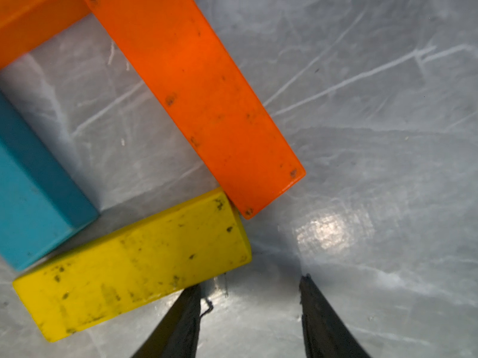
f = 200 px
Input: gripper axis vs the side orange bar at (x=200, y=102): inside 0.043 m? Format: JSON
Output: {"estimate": false}
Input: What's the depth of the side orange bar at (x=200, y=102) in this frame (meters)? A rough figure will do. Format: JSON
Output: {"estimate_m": 0.07}
